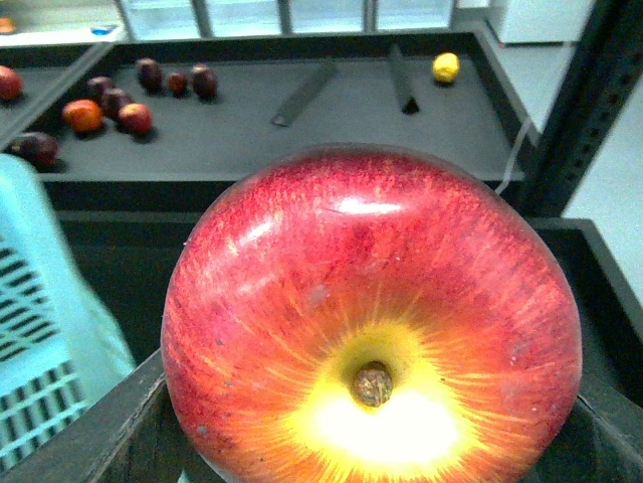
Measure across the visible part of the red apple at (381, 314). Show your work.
Real size ≈ 6.7 cm
Edge pixels: (164, 314), (578, 314)
Size in the image = 578 − 164 = 414 px
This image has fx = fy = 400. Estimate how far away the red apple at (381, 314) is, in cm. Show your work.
Depth = focal length × real size / size in the image = 400 × 6.7 / 414 = 6.5 cm
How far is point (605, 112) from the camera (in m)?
0.521
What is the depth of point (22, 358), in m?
0.362
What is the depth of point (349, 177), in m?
0.060
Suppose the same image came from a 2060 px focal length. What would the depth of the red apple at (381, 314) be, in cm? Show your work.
Depth = focal length × real size / size in the image = 2060 × 6.7 / 414 = 33.3 cm
